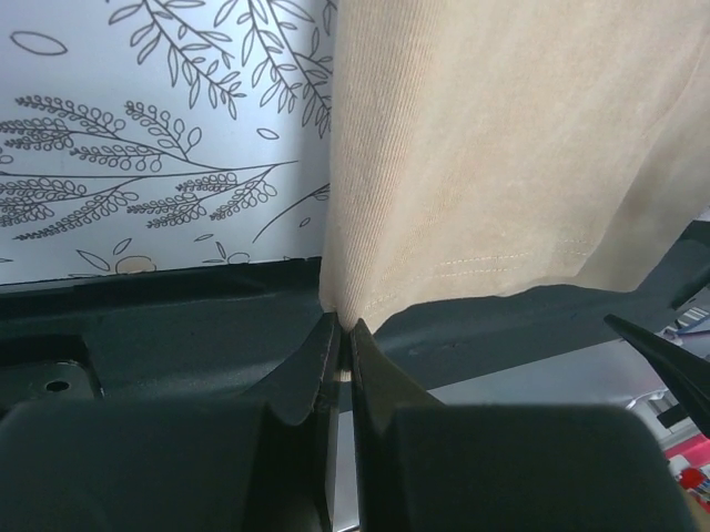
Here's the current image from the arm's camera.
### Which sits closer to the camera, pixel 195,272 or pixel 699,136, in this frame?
Pixel 195,272.

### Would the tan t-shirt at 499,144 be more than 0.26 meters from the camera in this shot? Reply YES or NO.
NO.

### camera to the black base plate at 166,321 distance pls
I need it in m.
0.146 meters.

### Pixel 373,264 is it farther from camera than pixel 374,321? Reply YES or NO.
NO.

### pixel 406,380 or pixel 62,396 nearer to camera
Pixel 406,380.

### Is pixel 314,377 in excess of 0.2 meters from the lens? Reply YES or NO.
NO.

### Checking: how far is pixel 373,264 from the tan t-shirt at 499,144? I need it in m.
0.056 meters.

